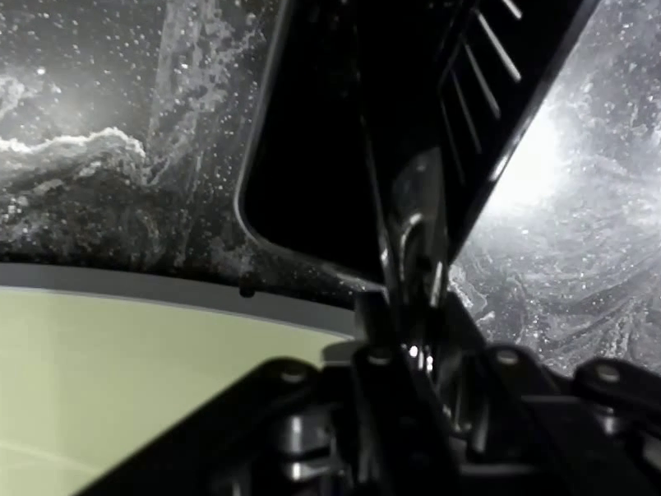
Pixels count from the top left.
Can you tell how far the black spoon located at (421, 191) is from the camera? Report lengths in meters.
Around 0.164 meters

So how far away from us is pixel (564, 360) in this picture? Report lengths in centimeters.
Around 33.7 centimeters

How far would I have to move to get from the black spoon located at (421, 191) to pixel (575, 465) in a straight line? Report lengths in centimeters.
Around 8.9 centimeters

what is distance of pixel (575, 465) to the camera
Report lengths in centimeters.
Around 8.9 centimeters

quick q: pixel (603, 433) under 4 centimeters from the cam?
No

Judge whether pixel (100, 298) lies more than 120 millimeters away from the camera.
Yes

